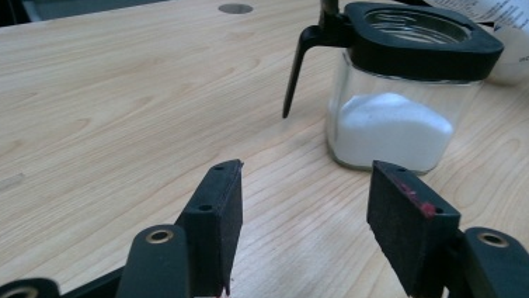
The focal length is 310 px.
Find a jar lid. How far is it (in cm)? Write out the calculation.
Location: (420, 44)
Endpoints: (353, 37), (501, 50)
Span in pixels = √((501 − 353)² + (50 − 37)²) = 149 px
True span ≈ 6.9 cm
Depth = focal length × true span ÷ span in pixels = 310 × 6.9 ÷ 149 = 14.4 cm
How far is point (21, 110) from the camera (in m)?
0.226
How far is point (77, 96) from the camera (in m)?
0.244
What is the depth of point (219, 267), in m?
0.074
